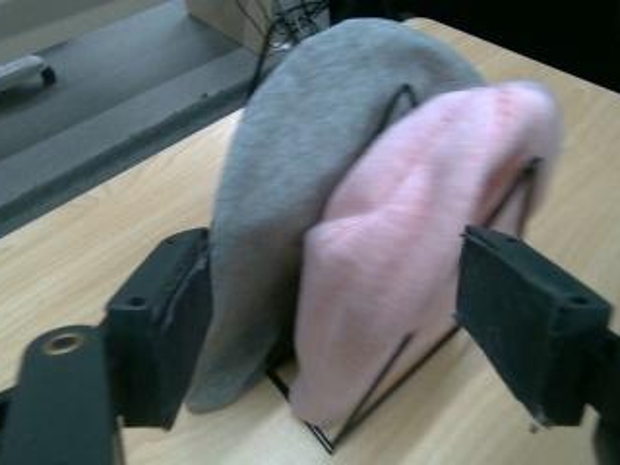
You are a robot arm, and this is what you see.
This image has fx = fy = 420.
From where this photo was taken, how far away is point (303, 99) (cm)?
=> 18.2
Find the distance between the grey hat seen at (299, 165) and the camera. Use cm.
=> 18.1
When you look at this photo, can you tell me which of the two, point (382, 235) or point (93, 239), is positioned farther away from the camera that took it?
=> point (93, 239)
